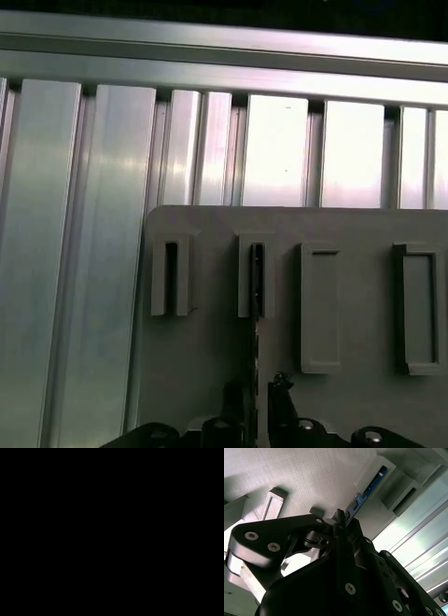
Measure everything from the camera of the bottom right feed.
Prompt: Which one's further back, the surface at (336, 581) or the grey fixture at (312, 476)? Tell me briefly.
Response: The grey fixture at (312, 476) is farther.

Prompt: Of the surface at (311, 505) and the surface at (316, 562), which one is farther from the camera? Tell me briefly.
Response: That's the surface at (311, 505).

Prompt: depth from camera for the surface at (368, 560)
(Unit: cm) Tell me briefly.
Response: I'd estimate 9.8 centimeters.

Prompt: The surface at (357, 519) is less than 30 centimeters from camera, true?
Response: Yes.

